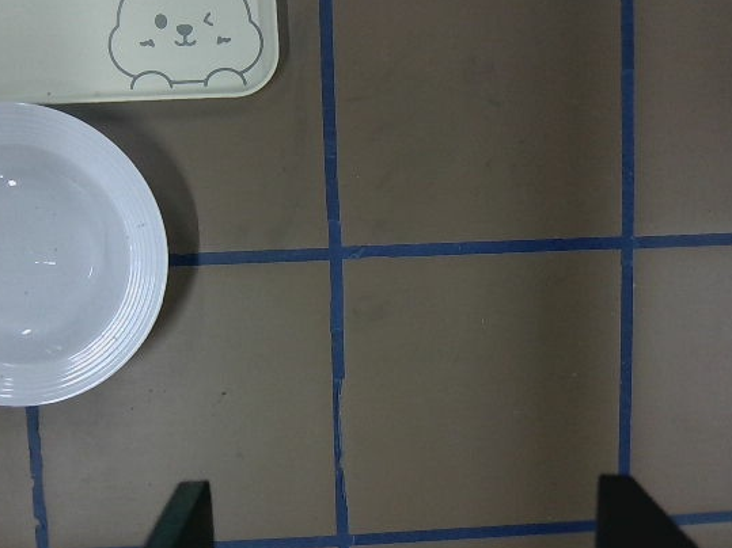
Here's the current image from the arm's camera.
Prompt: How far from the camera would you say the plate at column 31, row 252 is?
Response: 48.2 centimeters

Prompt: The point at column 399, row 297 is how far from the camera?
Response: 50.9 centimeters

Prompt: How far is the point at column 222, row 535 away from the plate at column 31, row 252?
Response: 27.2 centimeters

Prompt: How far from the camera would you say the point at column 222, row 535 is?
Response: 51.9 centimeters

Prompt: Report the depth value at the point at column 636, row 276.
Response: 52.0 centimeters

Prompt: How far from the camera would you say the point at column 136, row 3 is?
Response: 47.1 centimeters

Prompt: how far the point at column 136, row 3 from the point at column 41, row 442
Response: 35.2 centimeters

